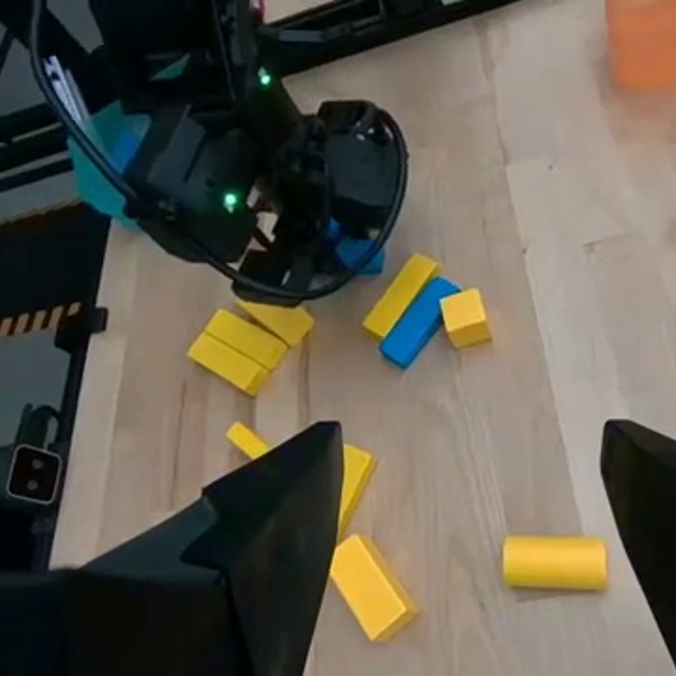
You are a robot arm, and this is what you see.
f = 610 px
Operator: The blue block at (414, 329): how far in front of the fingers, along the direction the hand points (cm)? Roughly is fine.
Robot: Approximately 35 centimeters.
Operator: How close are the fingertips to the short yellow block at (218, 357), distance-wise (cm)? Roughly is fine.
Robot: Approximately 44 centimeters.
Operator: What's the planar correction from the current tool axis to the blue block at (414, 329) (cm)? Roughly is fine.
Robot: Left by 2 centimeters, down by 10 centimeters.
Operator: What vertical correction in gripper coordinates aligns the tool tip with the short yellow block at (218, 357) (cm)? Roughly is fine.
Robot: Down by 14 centimeters.
